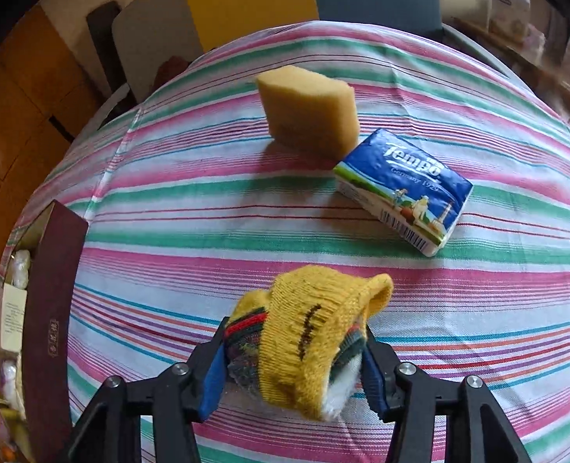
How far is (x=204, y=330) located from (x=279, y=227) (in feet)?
0.255

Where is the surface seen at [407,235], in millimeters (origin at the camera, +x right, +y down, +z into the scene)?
(68, 1, 122)

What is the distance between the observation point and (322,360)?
6.8cm

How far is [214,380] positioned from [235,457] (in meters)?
0.065

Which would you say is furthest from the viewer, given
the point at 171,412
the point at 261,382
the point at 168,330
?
the point at 168,330

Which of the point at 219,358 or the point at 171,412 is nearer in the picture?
the point at 171,412

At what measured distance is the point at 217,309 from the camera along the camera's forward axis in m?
0.131

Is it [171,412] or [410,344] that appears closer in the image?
[171,412]

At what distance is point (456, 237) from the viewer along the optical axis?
0.121m

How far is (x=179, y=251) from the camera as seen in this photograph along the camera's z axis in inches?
6.20

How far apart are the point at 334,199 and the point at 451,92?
0.203 m

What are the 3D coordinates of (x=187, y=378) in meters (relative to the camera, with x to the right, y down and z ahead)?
(-0.035, 0.050, 0.067)

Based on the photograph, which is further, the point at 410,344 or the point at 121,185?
the point at 121,185

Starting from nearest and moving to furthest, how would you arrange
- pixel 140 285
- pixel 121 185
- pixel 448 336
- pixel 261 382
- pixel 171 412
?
pixel 171 412 < pixel 261 382 < pixel 448 336 < pixel 140 285 < pixel 121 185

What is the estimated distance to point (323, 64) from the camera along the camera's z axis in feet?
0.656

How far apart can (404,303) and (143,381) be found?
12.7cm

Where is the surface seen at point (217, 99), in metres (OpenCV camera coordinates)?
(-0.078, -0.153, 0.239)

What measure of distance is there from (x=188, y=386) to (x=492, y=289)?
0.538ft

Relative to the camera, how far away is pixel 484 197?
0.418 ft

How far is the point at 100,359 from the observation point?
0.126 m

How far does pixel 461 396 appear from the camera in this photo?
0.051m

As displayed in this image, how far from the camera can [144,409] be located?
0.055 meters

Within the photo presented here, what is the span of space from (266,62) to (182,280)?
0.780ft
